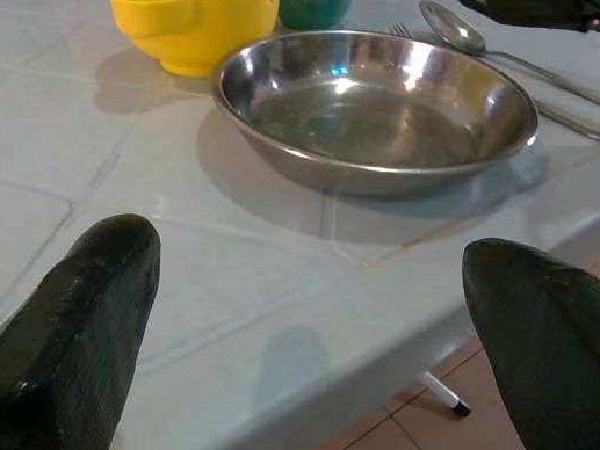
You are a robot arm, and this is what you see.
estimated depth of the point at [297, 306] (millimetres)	167
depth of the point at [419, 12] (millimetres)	431
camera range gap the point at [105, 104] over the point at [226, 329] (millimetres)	118
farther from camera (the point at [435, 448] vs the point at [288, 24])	point at [435, 448]
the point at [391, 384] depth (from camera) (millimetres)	163
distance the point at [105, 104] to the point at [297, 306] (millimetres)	188
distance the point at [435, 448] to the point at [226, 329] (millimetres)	861
